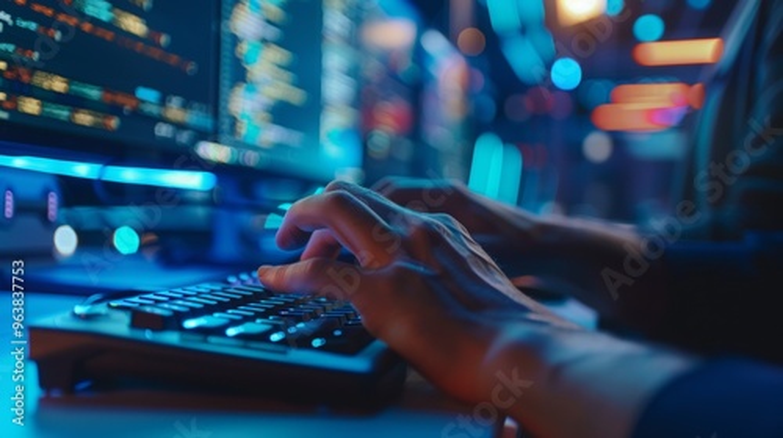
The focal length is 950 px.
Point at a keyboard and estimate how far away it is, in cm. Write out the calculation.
Position in the image: (218, 343)
Endpoints: (30, 333), (403, 362)
Apparent span = sqrt((403 - 30)**2 + (362 - 333)**2) = 374 px
Actual span ~ 20.0 cm
Distance from the camera = focal length * actual span / apparent span = 950 * 20.0 / 374 = 50.8 cm
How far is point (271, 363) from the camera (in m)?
0.49
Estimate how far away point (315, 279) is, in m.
0.58
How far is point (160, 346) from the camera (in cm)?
49.7
